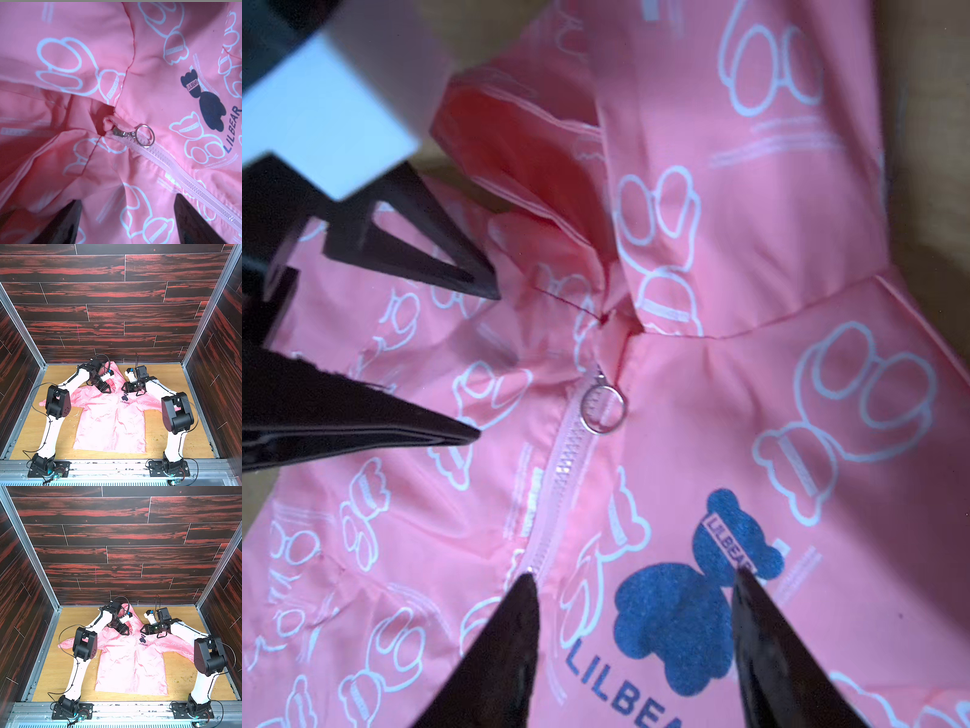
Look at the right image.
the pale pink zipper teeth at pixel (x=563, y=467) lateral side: left
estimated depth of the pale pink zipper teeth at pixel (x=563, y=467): 0.18 meters
